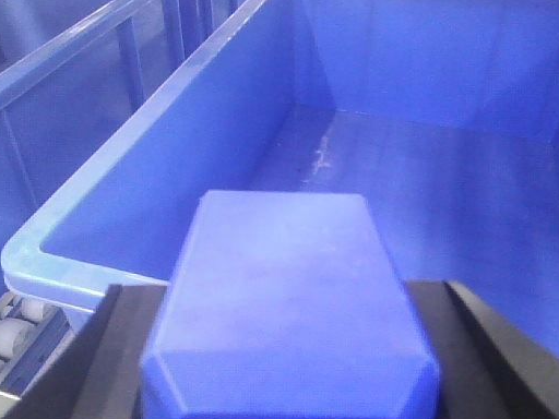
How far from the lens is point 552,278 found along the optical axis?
459mm

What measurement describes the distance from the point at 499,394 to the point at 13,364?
0.413 m

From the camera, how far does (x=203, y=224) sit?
10.6 centimetres

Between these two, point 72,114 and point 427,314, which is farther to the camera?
point 72,114

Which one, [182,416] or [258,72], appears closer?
[182,416]

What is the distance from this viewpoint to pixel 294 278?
0.294ft

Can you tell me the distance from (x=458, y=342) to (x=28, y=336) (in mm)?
406

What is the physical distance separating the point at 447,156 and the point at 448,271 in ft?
0.558

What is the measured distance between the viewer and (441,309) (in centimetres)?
10.4

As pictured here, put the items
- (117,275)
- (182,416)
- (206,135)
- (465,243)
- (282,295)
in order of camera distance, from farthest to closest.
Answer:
1. (465,243)
2. (206,135)
3. (117,275)
4. (282,295)
5. (182,416)

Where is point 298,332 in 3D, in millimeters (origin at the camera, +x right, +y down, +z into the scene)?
(3, 17, 76)

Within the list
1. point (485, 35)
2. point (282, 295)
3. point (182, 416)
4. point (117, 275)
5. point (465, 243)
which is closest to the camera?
point (182, 416)

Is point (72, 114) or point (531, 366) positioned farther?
point (72, 114)

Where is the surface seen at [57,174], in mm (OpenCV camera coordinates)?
(-194, -31, 475)

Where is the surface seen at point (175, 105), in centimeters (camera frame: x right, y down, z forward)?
(-7.4, -7.4, 37.9)

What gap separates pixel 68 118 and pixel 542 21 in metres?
0.467

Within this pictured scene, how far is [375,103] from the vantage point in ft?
2.116

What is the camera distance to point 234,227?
0.108m

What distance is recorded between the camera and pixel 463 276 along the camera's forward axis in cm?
46.3

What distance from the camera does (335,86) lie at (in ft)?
2.124

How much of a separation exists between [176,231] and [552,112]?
1.415ft

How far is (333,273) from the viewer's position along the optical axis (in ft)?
0.301
